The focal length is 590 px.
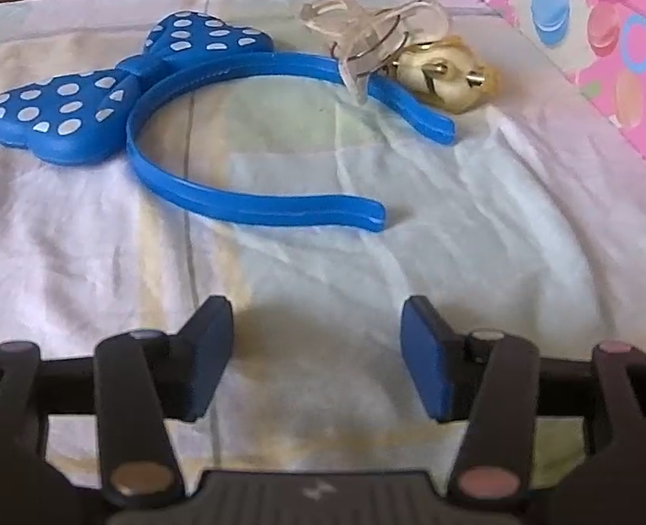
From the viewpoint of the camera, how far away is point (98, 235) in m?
0.196

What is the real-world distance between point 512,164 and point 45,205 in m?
0.185

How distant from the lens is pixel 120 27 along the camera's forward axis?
34.0cm

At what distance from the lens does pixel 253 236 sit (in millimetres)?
200

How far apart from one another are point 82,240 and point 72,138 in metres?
0.050

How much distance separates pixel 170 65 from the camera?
10.82 inches

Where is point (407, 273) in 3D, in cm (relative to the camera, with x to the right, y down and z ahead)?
(2.7, 0.4, 18.5)

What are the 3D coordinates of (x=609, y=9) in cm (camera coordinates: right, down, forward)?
(14.6, -12.2, 25.1)

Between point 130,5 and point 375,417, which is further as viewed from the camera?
point 130,5

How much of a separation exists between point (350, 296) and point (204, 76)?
15.4cm

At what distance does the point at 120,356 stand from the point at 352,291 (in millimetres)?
97

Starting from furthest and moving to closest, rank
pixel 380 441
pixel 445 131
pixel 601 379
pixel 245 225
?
pixel 445 131
pixel 245 225
pixel 380 441
pixel 601 379

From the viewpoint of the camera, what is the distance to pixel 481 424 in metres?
0.076

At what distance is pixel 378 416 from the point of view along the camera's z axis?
14.8 cm

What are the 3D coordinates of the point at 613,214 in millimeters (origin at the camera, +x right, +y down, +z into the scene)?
(114, -16, 212)

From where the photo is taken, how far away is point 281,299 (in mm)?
179

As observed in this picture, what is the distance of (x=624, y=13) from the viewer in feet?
0.787

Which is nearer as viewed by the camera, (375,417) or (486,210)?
(375,417)

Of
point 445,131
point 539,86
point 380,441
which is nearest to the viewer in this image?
point 380,441

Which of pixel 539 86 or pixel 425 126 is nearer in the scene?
pixel 425 126

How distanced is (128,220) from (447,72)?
157 millimetres

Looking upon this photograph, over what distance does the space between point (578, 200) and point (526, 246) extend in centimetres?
4.2

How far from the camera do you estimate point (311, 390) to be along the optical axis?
0.506 feet
